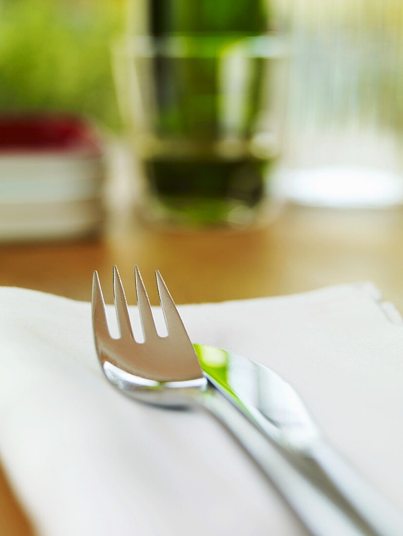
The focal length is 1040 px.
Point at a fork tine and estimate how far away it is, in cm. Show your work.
Position in the image: (144, 307)
Endpoints: (136, 264), (150, 337)
Span in the image = √((150 − 136)² + (337 − 264)²) = 74 px
Real span ≈ 2.0 cm
Depth = focal length × real span ÷ span in the image = 1040 × 2.0 ÷ 74 = 28.1 cm
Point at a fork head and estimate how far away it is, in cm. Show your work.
Position in the image: (150, 355)
Endpoints: (96, 271), (183, 404)
Span in the image = √((183 − 96)² + (404 − 271)²) = 159 px
Real span ≈ 4.0 cm
Depth = focal length × real span ÷ span in the image = 1040 × 4.0 ÷ 159 = 26.2 cm
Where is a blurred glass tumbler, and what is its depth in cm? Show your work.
Position in the image: (204, 124)
Endpoints: (191, 34), (219, 224)
Span in the image = √((219 − 191)² + (224 − 34)²) = 192 px
Real span ≈ 9.7 cm
Depth = focal length × real span ÷ span in the image = 1040 × 9.7 ÷ 192 = 52.5 cm
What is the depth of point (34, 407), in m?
0.24
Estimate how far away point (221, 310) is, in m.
0.30
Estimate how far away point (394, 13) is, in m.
0.54
